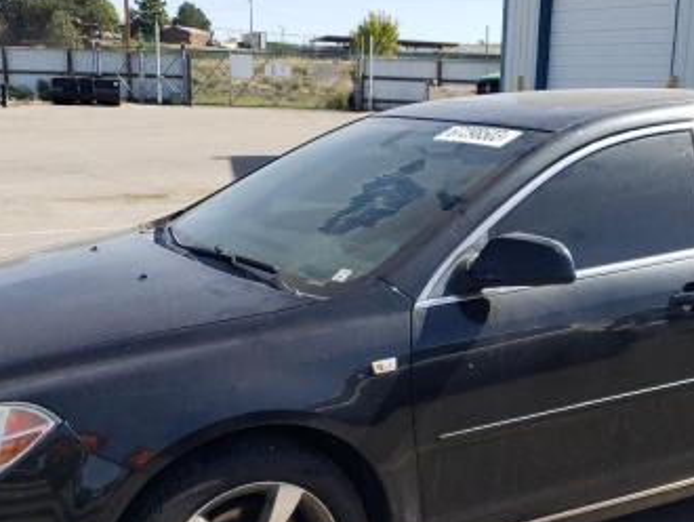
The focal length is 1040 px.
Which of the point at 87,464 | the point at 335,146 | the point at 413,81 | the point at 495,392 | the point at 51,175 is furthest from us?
the point at 413,81

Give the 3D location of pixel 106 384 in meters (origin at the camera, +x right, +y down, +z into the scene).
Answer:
(-0.61, 0.31, 2.66)

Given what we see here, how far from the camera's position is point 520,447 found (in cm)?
311

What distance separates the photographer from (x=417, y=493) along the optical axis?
9.82ft

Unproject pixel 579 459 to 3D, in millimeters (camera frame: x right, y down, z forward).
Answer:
(741, 633, 3229)

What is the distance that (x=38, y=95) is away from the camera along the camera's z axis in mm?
49605

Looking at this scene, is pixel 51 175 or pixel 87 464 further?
pixel 51 175

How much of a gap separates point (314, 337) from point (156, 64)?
49.7 meters

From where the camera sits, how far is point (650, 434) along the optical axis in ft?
11.0

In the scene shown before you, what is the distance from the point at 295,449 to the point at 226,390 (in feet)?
0.90

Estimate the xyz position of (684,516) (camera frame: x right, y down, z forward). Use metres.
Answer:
(1.33, 1.00, 3.93)

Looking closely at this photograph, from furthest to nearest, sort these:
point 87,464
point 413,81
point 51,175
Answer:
1. point 413,81
2. point 51,175
3. point 87,464

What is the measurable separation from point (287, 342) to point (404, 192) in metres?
0.86

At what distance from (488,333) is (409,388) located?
30 cm

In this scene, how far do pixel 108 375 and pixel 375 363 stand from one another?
714 mm

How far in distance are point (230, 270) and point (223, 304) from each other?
1.16 feet

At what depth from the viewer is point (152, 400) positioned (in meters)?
2.65

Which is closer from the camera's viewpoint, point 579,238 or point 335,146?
point 579,238

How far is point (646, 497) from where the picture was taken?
11.3ft

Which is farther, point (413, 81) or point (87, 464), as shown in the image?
point (413, 81)

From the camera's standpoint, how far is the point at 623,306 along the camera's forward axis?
3.24 meters

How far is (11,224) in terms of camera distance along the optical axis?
1123 cm

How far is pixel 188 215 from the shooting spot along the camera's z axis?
13.9 feet
